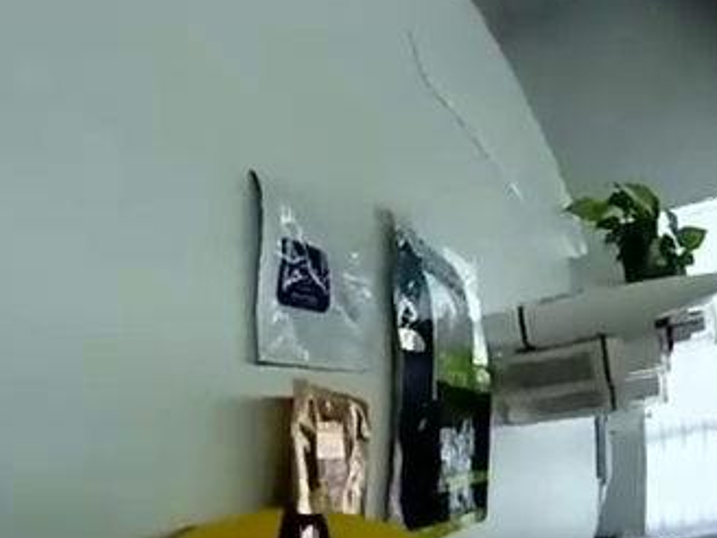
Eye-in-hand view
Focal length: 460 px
From the viewpoint of this photo, the packet at pixel (328, 453) is 137mm away.
The distance from the camera to the surface at (140, 353) is 96mm.
The Euclidean distance from the surface at (261, 340) to the packet at pixel (328, 453) measures 43mm.
The surface at (619, 418) has a depth from the camera of 1412mm.
The distance of the surface at (208, 442) from the surface at (617, 171) is about 2746mm.
Comparing the surface at (29, 506) with the surface at (208, 442), the nearer to the camera is the surface at (29, 506).
